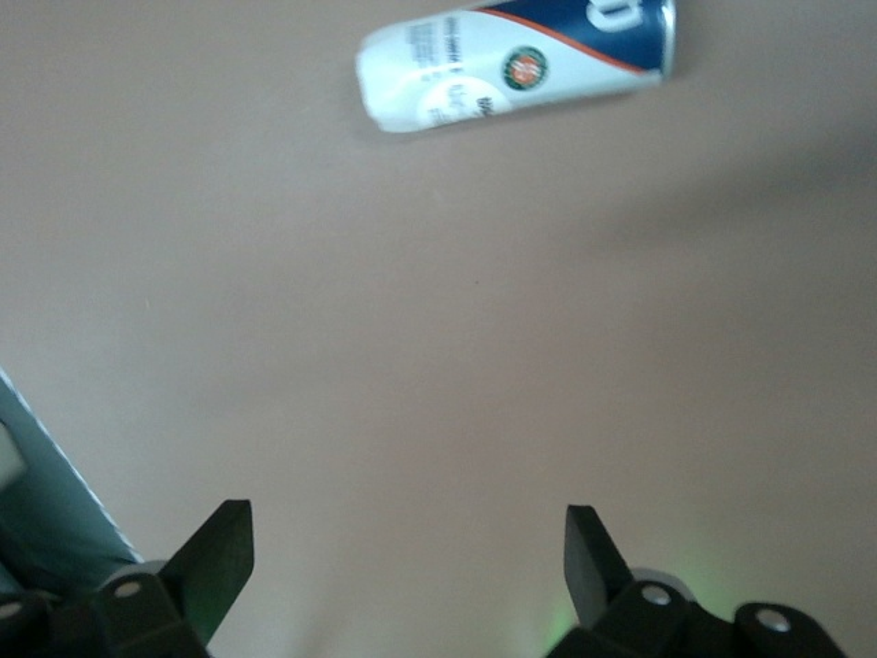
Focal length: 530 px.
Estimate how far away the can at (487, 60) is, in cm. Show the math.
Physical span ≈ 20.9 cm
Edges: (359, 84), (673, 26)
Span in pixels = √((673 - 359)² + (84 - 26)²) = 319 px
Distance from the camera = focal length × physical span / span in pixels = 530 × 20.9 / 319 = 34.7 cm
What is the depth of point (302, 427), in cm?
60.7
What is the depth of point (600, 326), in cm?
48.9
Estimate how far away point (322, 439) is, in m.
0.609
